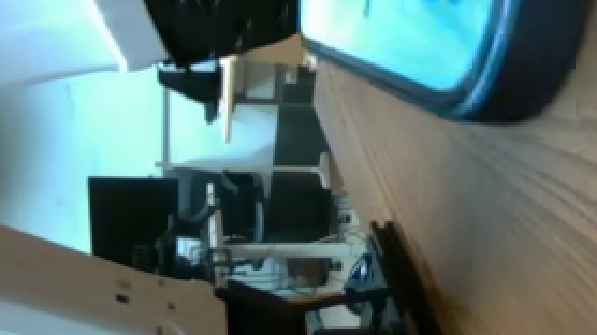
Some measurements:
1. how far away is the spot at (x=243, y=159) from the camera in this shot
157.9 in
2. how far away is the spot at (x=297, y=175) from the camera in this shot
149.4 in
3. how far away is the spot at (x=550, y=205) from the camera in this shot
13.2 in
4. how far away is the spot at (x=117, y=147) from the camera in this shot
168.7 in
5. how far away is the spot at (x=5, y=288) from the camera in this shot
14.1 in
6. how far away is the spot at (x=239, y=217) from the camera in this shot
144.7 in
